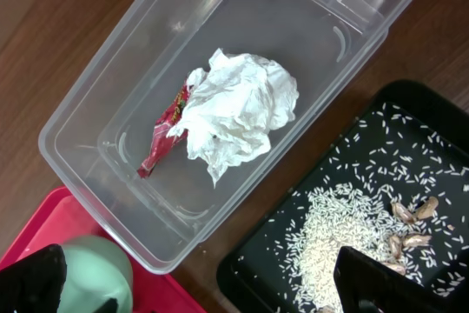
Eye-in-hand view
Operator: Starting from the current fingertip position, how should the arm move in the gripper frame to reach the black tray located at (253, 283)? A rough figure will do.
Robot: Right by 59 mm, down by 189 mm, forward by 154 mm
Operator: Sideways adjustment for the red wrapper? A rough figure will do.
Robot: Left by 42 mm
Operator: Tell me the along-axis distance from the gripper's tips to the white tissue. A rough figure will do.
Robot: 216 mm
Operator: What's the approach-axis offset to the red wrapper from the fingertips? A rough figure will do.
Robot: 233 mm
